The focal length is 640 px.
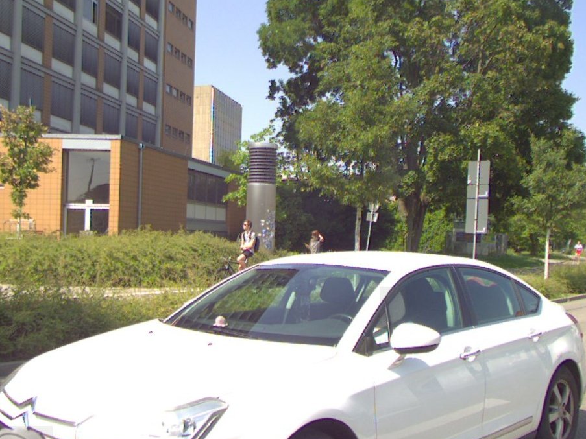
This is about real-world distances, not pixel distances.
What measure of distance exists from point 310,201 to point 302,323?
133 feet

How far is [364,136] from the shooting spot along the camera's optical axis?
13.0m

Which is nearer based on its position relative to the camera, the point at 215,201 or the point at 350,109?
the point at 350,109

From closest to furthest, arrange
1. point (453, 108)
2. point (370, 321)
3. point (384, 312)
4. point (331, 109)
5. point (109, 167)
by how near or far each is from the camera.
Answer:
point (384, 312)
point (370, 321)
point (331, 109)
point (109, 167)
point (453, 108)

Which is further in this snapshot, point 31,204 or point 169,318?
point 31,204

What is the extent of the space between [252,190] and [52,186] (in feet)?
30.9

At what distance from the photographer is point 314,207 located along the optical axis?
4585 centimetres

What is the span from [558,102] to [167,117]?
34.6 metres

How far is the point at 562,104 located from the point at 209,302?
32.0 meters

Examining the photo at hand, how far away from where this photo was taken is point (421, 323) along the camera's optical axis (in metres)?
4.17

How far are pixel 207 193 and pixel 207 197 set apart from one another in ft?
0.64

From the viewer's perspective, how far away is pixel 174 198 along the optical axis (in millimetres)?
29217

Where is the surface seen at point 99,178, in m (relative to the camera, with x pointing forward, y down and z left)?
(28.23, -1.80, 8.72)

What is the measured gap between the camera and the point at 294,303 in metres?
5.19

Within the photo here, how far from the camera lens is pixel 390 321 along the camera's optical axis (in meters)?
4.22

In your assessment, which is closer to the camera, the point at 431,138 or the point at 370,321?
the point at 370,321

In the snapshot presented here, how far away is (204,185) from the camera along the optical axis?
32976 mm

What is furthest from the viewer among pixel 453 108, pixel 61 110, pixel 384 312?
pixel 61 110

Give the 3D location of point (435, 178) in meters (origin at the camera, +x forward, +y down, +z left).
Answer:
(31.79, -1.82, -6.59)

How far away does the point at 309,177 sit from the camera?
1396cm

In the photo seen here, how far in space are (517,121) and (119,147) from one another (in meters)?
22.4

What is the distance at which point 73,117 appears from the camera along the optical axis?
1674 inches

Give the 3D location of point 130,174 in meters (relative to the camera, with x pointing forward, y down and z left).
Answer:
(25.31, -1.75, 6.53)
